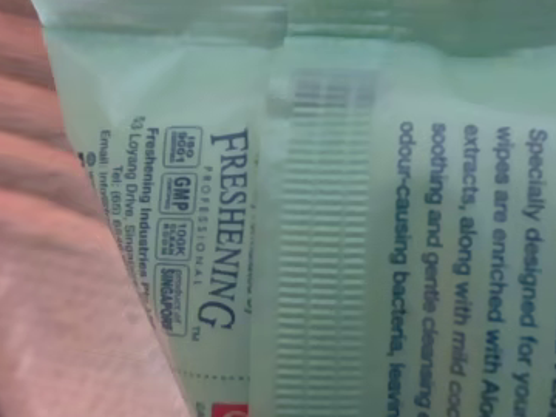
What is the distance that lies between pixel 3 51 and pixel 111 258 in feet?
0.134

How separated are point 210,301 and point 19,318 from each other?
0.236 feet

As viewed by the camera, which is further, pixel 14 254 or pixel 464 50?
pixel 14 254

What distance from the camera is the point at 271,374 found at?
5.8cm

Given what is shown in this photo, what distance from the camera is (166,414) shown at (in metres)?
0.121

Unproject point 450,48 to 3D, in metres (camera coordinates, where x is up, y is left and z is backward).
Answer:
(0.022, -0.024, -0.068)

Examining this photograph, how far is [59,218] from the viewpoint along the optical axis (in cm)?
10.3

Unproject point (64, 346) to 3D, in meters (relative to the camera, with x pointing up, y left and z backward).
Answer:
(-0.031, 0.047, -0.117)

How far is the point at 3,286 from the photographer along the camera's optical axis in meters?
0.111

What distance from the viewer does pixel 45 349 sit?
4.63 inches

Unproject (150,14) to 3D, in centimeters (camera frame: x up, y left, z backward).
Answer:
(2.7, 1.7, -7.3)

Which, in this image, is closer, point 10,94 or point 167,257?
point 167,257

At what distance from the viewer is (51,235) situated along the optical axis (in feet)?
0.343

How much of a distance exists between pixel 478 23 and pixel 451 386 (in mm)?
48

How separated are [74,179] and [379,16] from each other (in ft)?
0.207

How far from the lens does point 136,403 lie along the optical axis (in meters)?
0.121

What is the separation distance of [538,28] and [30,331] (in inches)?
4.51

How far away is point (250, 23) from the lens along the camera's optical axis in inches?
2.78

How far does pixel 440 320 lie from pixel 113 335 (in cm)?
8.2

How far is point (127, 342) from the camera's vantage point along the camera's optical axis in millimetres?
114
